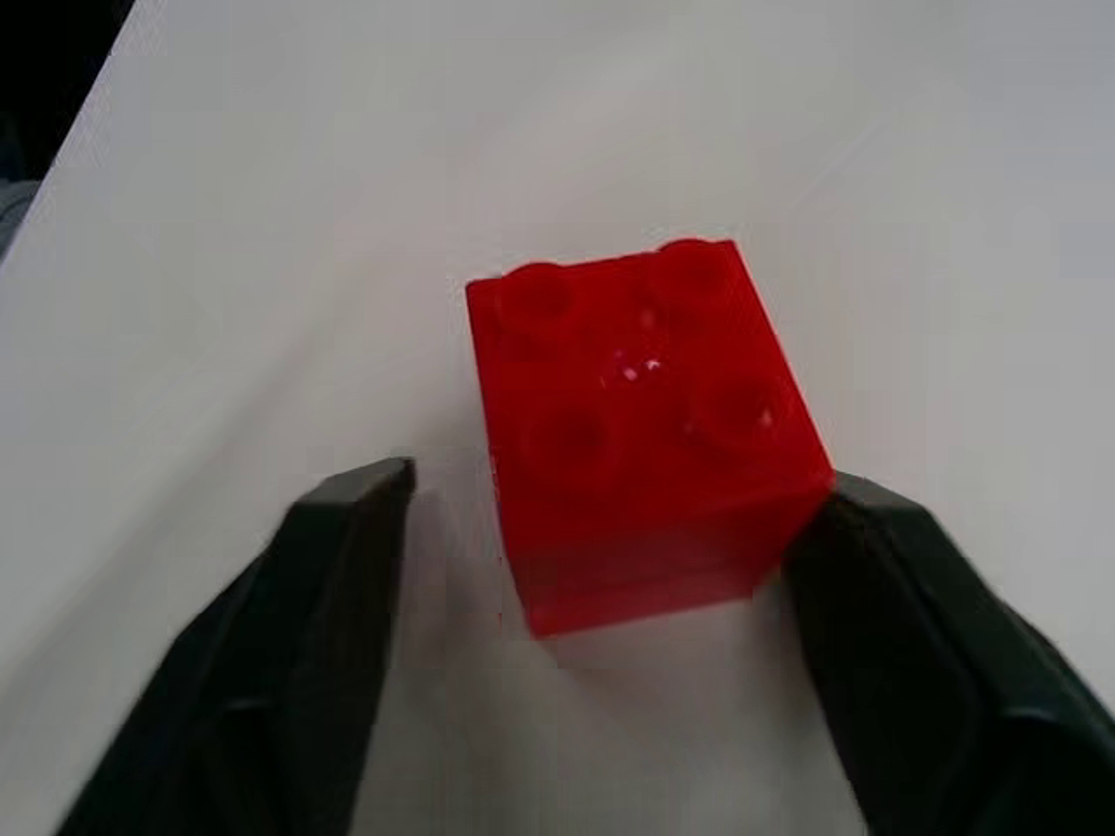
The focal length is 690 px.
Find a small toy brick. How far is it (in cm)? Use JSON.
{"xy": [659, 462], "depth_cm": 7.0}
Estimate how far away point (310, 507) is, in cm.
7.7
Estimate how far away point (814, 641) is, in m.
0.080
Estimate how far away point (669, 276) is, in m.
0.080
